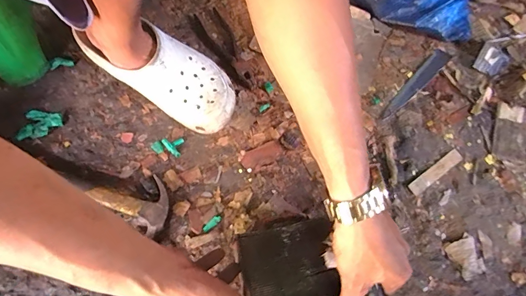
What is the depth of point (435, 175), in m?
0.54
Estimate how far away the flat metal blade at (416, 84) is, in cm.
60.8
